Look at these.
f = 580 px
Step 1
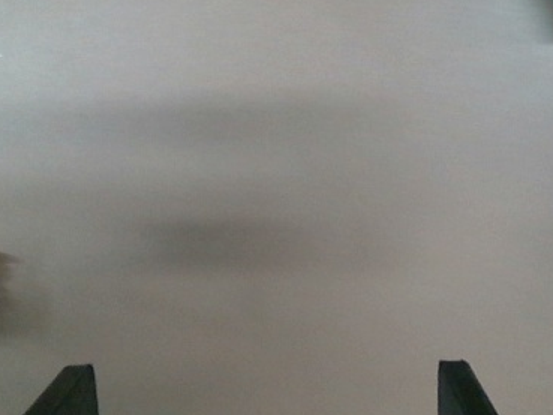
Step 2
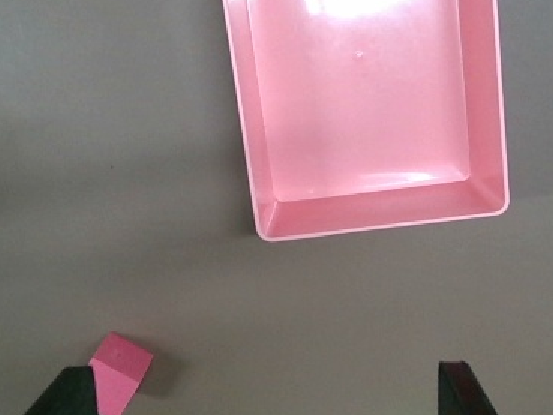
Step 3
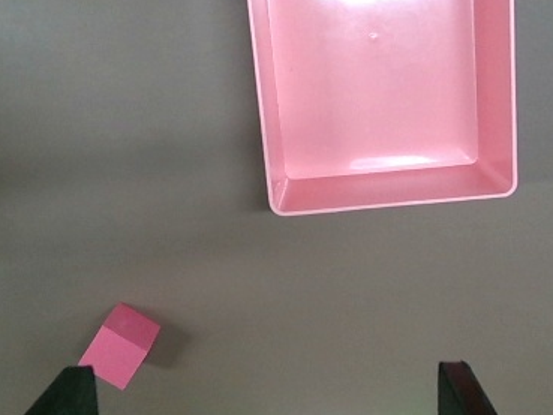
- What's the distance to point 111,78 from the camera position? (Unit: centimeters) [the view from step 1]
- 40.9 centimetres
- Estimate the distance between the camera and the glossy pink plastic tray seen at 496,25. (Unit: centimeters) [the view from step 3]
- 54.1 centimetres
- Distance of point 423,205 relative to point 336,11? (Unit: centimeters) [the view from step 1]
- 14.0 centimetres
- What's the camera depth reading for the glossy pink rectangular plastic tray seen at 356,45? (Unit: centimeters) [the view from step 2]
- 60.0 centimetres
